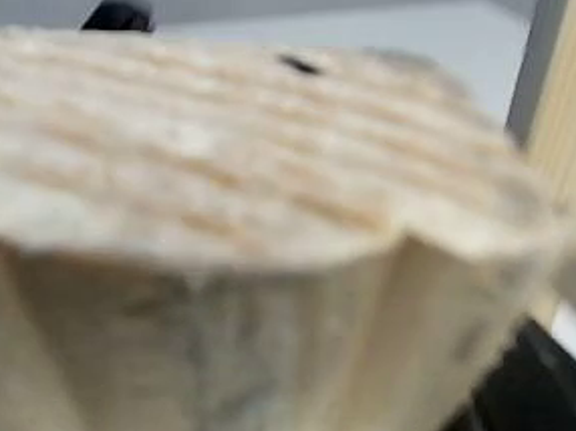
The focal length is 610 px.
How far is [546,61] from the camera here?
0.220 metres

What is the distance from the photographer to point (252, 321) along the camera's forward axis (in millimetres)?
48

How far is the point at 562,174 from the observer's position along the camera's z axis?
0.793ft

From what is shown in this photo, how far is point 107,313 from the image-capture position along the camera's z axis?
0.150 feet

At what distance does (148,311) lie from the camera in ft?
0.150

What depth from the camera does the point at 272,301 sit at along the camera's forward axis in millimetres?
47

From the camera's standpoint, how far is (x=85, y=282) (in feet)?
0.145

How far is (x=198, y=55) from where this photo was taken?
0.060 m
